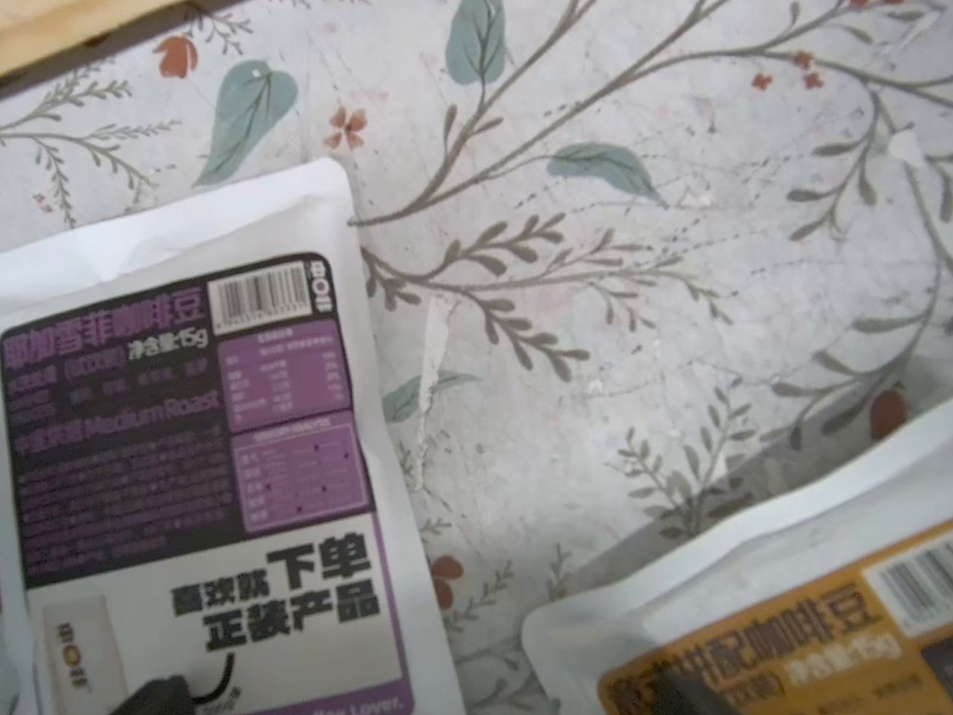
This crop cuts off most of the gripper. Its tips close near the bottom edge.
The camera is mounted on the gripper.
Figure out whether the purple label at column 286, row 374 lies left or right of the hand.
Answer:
Left, that's it.
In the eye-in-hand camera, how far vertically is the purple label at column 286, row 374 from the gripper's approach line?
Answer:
2 inches up in the wrist view.
